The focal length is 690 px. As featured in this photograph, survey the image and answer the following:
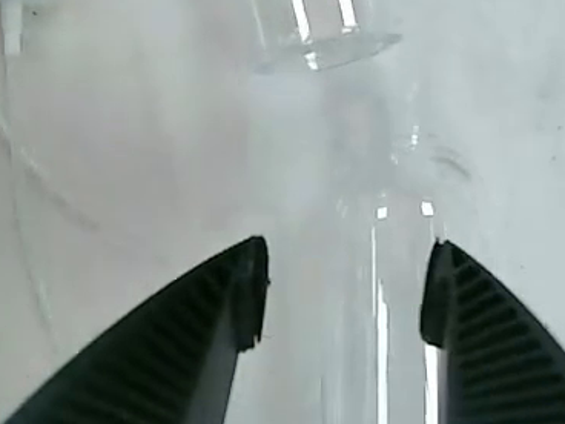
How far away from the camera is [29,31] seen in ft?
0.70

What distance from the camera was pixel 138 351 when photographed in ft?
0.35

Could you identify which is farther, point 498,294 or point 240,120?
point 240,120

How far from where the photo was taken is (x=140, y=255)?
21.6cm

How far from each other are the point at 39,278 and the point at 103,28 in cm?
8.0

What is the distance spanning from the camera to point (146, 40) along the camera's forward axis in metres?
0.21

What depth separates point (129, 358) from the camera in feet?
0.34

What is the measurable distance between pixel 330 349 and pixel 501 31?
10.6 cm

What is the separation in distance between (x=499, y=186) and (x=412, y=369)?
0.06 meters

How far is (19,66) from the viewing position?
8.49 inches

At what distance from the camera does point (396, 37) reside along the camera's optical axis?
0.660ft

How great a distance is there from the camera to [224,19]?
206mm

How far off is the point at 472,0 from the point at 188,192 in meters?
0.10

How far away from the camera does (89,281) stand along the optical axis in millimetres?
219

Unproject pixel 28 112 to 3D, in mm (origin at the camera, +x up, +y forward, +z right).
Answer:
(31, 218, -79)

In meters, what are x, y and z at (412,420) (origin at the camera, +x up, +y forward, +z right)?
(-0.061, 0.204, 0.038)

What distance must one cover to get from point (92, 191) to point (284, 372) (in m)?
0.08

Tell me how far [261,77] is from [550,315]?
0.360 ft

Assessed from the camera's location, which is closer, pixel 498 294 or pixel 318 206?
pixel 498 294

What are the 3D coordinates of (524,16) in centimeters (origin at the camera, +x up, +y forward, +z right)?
(5.7, 19.8, 7.1)
